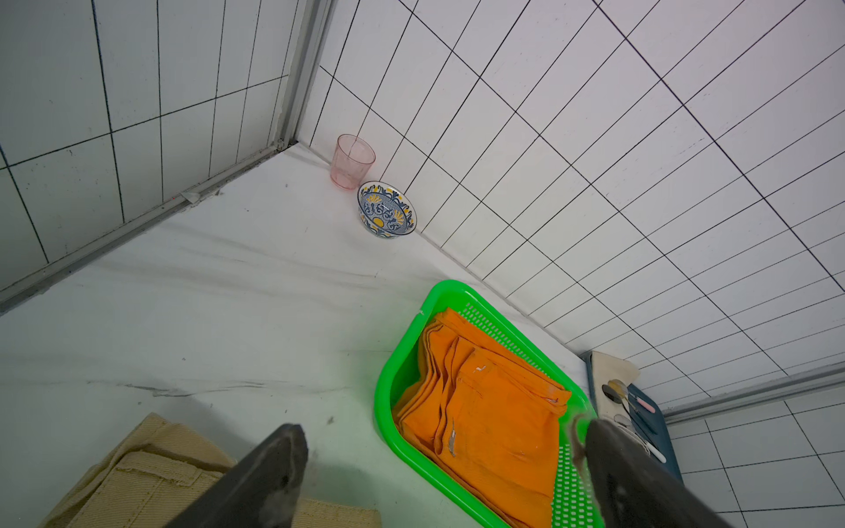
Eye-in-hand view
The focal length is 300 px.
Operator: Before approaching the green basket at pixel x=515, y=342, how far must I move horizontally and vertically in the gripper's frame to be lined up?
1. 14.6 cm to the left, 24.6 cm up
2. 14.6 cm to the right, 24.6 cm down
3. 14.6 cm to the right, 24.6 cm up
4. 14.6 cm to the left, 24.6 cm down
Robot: 2. 14.6 cm to the right, 24.6 cm down
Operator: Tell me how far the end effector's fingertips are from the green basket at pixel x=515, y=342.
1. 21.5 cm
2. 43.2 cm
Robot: 2. 43.2 cm
